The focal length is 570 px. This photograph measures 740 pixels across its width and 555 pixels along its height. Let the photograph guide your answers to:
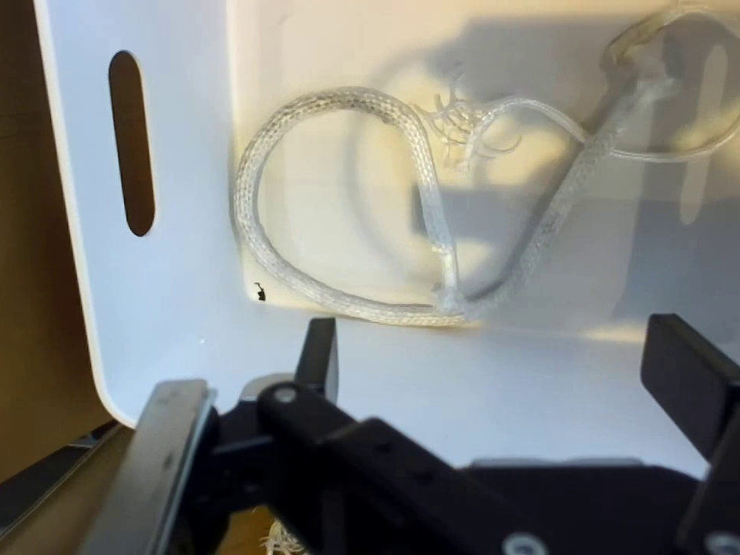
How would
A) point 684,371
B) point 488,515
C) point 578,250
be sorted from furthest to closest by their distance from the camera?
point 578,250 > point 684,371 > point 488,515

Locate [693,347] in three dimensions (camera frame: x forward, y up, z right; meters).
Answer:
(0.136, -0.017, 0.079)

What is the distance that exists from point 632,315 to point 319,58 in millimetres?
275

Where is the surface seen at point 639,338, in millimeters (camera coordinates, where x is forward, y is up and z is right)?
(388, -43, 188)

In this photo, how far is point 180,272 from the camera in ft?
1.186

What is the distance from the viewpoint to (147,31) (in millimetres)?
309

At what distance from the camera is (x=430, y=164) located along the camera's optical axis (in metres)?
0.381

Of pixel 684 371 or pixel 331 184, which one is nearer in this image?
pixel 684 371

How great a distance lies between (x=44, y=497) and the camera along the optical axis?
37.6cm

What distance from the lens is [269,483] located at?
0.113 metres

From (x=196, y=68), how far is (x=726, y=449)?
0.351m

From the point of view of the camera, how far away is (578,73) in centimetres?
34.4

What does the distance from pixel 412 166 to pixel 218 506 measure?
30.6 cm

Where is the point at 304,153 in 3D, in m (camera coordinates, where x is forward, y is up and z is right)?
(0.398, 0.087, -0.045)

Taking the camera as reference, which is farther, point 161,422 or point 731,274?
point 731,274

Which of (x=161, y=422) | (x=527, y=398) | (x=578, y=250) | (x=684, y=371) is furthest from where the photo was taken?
(x=578, y=250)

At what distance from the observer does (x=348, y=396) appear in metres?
0.328

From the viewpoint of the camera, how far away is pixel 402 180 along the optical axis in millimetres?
390

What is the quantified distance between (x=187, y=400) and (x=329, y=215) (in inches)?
11.88

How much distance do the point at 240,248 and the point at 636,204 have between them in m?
0.280

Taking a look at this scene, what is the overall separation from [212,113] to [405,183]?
0.445ft

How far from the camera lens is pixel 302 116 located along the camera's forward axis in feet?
1.278

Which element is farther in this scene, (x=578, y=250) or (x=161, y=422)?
(x=578, y=250)
